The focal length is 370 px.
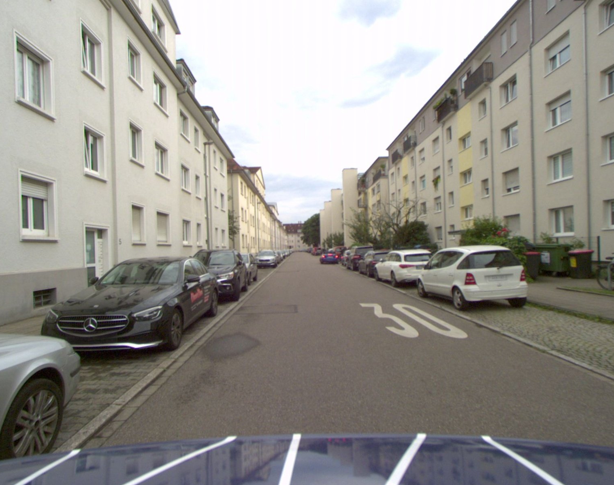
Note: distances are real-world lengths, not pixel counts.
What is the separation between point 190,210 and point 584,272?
1895 centimetres

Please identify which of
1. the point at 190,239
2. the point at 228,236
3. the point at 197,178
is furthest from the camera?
the point at 228,236

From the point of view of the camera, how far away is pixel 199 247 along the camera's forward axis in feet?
76.1

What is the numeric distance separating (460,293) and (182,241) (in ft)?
49.6

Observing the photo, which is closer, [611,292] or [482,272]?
[482,272]

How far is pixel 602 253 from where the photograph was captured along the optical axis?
16.1 m

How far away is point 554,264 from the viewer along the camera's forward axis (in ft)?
48.5

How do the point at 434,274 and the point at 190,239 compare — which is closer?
the point at 434,274

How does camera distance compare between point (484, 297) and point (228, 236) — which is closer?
point (484, 297)

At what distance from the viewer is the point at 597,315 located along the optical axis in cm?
818

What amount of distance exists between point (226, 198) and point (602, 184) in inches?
1017

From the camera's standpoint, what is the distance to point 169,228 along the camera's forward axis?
57.6 feet

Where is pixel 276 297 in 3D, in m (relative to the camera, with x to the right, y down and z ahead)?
(-1.12, 1.95, 12.90)

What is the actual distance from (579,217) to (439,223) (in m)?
16.9

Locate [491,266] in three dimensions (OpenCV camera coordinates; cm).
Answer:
(515, 68, 1048)

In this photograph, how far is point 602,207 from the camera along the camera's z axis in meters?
16.1

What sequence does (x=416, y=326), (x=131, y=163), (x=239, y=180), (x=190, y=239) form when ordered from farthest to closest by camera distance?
(x=239, y=180), (x=190, y=239), (x=131, y=163), (x=416, y=326)

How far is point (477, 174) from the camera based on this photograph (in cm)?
2708

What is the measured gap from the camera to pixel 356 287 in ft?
52.8

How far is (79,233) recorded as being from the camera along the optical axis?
10314 millimetres

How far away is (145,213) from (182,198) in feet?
18.1

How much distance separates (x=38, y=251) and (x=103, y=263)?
132 inches

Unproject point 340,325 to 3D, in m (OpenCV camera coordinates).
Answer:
(0.70, 1.80, 7.93)
